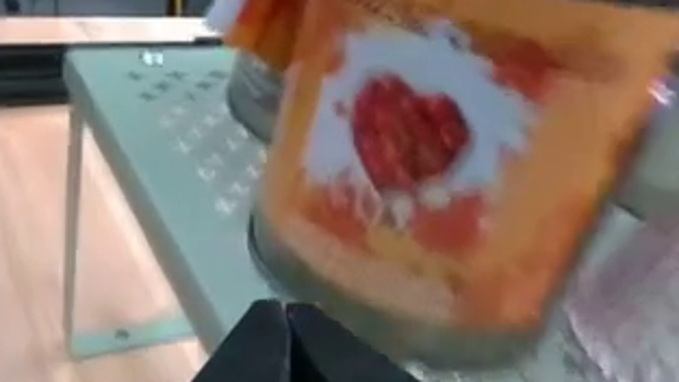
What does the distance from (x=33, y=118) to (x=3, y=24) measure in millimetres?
189

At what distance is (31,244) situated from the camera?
373 mm

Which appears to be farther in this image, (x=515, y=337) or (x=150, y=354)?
(x=150, y=354)

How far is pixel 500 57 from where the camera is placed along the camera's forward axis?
11.3cm

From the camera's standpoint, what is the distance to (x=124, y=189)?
19.0cm

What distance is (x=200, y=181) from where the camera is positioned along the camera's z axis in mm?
188

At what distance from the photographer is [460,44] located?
0.113 metres

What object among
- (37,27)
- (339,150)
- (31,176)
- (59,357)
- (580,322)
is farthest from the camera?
(37,27)

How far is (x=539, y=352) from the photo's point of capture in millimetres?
163

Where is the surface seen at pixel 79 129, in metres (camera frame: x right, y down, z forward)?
(-0.098, -0.023, 0.253)

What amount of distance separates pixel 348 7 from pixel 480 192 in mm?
38

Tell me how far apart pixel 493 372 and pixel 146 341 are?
0.739 ft

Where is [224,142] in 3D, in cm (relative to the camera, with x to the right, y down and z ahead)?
(-3.5, -1.5, 21.2)

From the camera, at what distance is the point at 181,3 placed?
2.422m

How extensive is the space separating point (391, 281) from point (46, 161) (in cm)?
37.4

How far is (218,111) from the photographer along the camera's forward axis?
0.752ft

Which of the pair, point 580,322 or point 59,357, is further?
point 59,357
